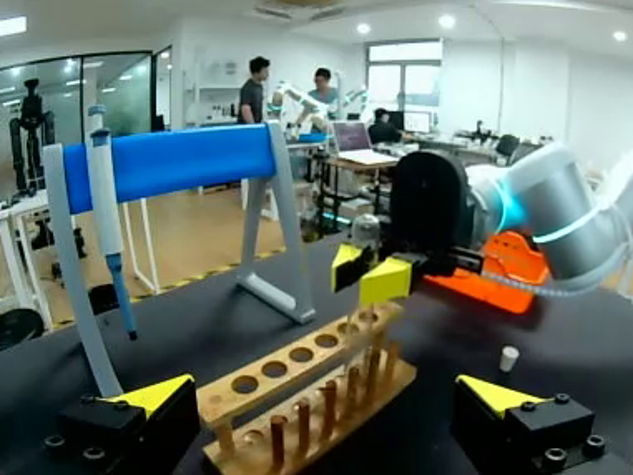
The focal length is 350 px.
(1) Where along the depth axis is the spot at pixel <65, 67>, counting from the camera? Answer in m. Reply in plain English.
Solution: 3.997 meters or so.
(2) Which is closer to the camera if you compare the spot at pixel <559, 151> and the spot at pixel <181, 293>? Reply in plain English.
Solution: It looks like the spot at pixel <559, 151> is nearer.
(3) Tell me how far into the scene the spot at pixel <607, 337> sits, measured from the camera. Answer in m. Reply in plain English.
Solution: I'd say 0.420 meters.
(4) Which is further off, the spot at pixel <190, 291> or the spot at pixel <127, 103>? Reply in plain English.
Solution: The spot at pixel <127, 103>, it's more distant.
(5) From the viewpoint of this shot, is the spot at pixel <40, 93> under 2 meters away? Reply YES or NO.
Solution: NO
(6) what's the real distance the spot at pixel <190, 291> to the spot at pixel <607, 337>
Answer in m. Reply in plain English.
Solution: Straight line: 0.712 meters.
